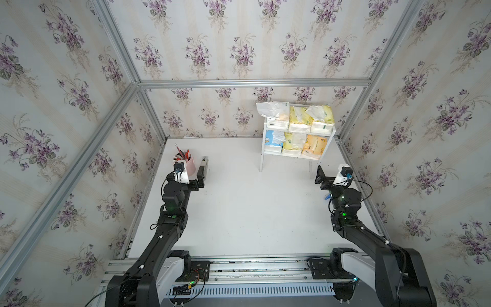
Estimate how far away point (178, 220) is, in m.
0.60
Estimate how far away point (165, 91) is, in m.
1.01
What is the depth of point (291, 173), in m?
1.05
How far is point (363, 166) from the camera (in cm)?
107.3
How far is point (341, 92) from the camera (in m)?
1.04
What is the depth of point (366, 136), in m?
1.05
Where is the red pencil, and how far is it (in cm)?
(180, 151), 99.2 cm
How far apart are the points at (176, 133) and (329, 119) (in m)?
0.93
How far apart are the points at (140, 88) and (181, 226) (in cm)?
73.7
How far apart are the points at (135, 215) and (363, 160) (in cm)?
126.9
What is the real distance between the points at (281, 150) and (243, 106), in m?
0.38
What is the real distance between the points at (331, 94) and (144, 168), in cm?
111.6
